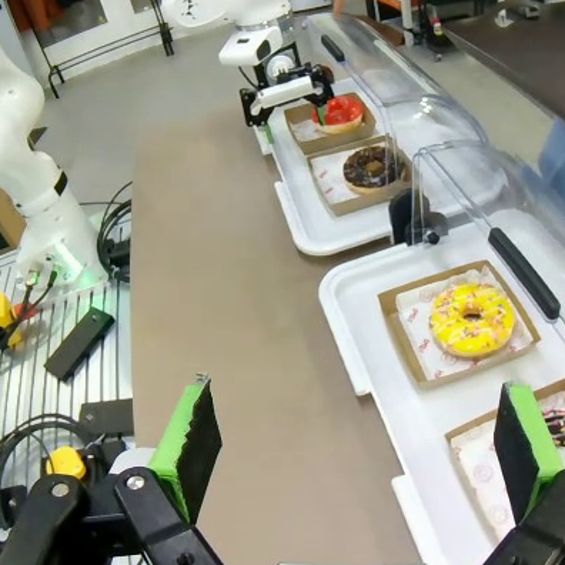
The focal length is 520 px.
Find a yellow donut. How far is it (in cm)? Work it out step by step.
Pixel: (471, 314)
Edge pixels: (430, 321), (514, 321)
Span in the image = 514 - 430 = 84 px
Physical span ≈ 9.3 cm
Depth = focal length × physical span / span in the image = 520 × 9.3 / 84 = 57.6 cm
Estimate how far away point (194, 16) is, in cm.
65.2
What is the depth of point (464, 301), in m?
0.561
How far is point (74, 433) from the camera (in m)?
0.689
